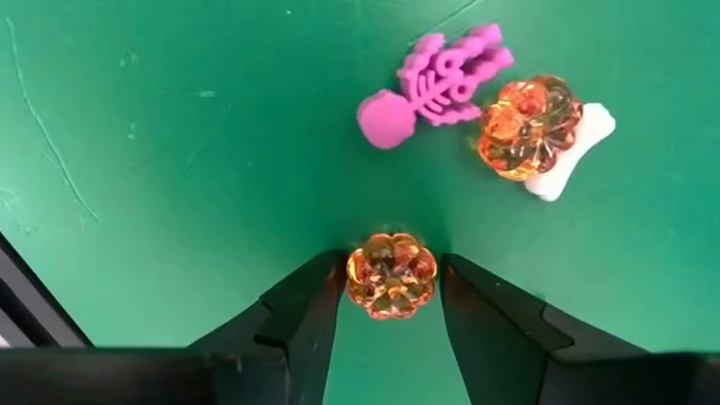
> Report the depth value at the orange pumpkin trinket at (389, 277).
3.7 in.
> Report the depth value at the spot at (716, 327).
4.3 in.
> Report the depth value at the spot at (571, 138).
3.2 in.
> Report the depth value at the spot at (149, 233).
3.5 in.
